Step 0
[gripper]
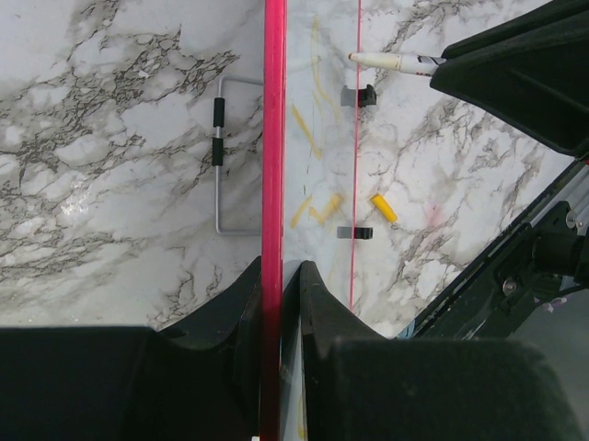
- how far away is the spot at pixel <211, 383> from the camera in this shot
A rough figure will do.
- 54 mm
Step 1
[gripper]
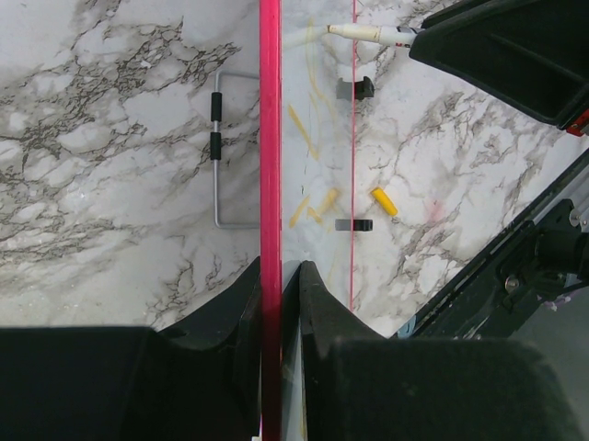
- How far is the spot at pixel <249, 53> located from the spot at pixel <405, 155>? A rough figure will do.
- 220 mm
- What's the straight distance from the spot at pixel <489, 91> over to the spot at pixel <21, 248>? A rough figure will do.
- 351 mm
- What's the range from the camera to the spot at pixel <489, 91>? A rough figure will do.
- 182 mm
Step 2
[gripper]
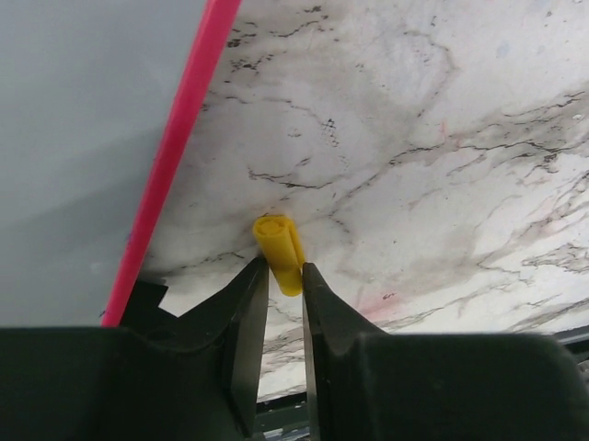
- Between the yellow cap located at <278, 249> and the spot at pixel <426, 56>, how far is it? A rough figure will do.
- 79 mm
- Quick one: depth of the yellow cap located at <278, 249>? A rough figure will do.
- 133 mm
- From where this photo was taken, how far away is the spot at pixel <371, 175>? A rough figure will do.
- 131 mm
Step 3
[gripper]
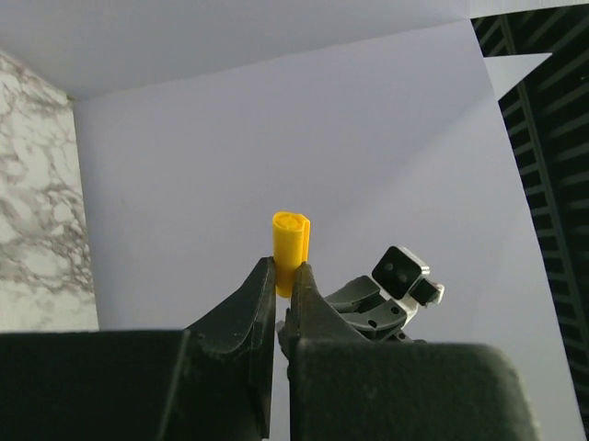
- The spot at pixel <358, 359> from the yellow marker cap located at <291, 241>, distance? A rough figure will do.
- 96 mm
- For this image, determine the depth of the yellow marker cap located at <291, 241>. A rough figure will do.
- 129 mm
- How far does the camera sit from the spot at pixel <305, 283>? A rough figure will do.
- 114 mm
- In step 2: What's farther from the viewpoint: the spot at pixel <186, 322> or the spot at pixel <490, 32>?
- the spot at pixel <490, 32>
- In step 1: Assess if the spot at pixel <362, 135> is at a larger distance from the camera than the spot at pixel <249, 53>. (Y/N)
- Y
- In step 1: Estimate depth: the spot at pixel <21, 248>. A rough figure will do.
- 290 mm
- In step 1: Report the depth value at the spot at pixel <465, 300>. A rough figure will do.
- 509 mm
